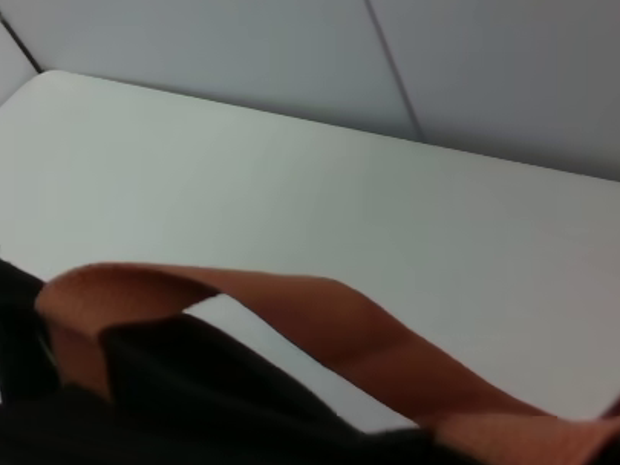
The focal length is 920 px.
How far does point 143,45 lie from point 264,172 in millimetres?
162

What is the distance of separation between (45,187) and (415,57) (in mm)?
319

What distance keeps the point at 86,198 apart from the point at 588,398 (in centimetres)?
38.0

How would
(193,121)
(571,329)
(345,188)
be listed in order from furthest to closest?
(193,121) > (345,188) > (571,329)

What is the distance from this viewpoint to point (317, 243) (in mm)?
527

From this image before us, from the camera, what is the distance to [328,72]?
56.0 cm

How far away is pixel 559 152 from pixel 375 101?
11.5cm

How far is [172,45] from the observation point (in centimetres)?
65.0

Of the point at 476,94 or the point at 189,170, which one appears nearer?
the point at 476,94

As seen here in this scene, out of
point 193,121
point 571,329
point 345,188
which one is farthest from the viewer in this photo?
point 193,121

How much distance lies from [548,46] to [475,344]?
14.1 cm

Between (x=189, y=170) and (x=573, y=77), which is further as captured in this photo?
(x=189, y=170)

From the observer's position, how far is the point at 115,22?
671 mm

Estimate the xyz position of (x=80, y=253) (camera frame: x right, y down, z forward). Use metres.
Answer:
(-0.152, 0.014, 0.605)

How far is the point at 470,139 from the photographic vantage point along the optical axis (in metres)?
0.532

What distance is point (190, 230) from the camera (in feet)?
1.891

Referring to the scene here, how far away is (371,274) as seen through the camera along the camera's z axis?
0.495 metres

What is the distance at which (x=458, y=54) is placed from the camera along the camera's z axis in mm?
471

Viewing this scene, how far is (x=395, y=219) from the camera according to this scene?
0.516 meters

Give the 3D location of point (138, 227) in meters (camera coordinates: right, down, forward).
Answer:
(-0.112, -0.003, 0.600)

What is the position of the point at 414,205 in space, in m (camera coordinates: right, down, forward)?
(0.057, -0.015, 0.518)

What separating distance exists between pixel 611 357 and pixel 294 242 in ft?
0.625

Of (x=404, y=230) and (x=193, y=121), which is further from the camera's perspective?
(x=193, y=121)
